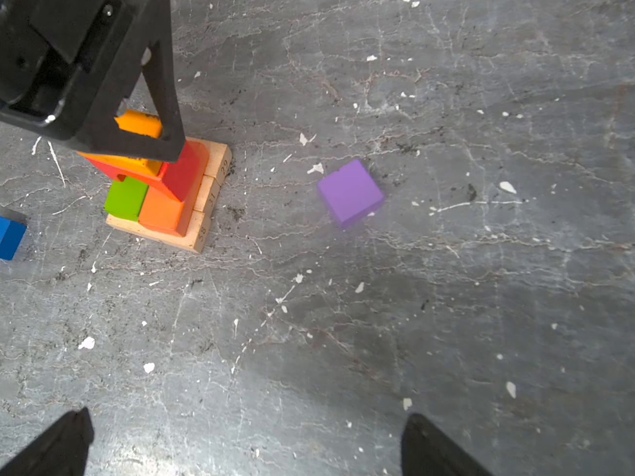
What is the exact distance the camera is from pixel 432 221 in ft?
0.71

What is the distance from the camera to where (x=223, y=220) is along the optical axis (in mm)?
223

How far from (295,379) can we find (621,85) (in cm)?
25.1

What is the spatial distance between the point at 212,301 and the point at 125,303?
0.215 ft

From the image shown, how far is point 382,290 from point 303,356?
0.195 ft

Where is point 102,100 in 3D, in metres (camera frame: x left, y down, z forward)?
(0.073, -0.044, 0.099)

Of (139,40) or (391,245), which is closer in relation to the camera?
(139,40)

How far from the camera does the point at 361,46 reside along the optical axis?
258 mm

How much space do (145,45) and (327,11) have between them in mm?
200

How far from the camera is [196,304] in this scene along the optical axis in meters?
0.21

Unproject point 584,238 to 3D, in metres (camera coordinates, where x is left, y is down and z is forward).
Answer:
(-0.139, 0.000, 0.213)

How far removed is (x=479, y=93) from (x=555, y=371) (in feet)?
0.52

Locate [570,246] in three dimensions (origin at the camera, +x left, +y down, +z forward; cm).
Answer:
(-13.2, 0.4, 21.1)

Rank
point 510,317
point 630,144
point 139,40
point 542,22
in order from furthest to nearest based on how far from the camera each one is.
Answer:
point 542,22 → point 630,144 → point 510,317 → point 139,40

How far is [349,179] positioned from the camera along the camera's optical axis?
211 mm

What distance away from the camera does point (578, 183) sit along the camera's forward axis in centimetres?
22.2

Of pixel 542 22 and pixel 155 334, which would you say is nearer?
pixel 155 334

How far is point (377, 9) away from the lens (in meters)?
0.27

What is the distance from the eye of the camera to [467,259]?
8.29 inches

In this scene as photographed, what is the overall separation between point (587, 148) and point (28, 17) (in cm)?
27.4

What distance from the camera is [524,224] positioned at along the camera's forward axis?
0.22 metres

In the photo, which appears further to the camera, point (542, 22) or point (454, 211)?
point (542, 22)

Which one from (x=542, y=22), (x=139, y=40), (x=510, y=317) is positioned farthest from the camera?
(x=542, y=22)
